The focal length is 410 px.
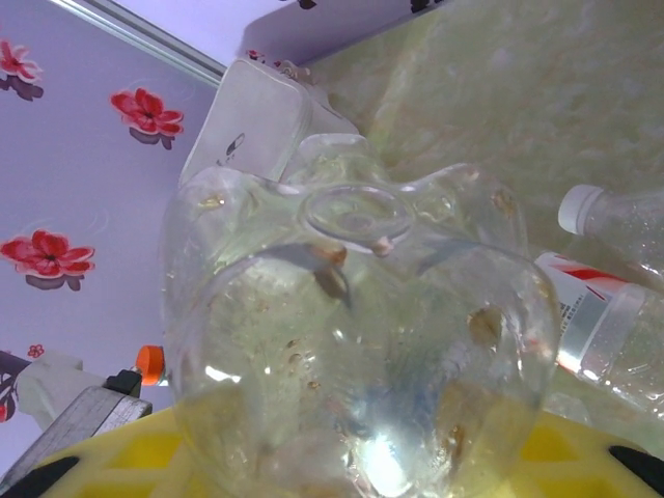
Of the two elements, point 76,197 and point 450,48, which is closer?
point 450,48

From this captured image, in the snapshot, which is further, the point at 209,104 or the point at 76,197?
the point at 209,104

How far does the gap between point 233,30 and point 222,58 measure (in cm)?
9.6

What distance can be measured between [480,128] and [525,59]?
6.6cm

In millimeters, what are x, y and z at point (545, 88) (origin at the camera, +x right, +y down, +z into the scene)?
(173, -133, 330)

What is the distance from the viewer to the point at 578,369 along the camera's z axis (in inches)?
8.91

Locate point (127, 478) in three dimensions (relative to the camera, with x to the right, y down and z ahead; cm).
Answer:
(-3.0, 3.4, 5.9)

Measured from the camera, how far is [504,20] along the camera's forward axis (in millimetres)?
372

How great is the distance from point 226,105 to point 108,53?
0.242 meters

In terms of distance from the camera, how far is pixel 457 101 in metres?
0.392

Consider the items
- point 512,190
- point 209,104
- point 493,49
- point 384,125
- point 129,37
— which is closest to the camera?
point 512,190

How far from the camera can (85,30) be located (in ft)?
1.997

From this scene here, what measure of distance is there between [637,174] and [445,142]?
0.165 metres

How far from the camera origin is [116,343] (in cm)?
67.2

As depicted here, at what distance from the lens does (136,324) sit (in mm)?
689

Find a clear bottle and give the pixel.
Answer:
(358, 354)

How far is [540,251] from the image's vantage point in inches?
12.00

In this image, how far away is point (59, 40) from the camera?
58.9 cm
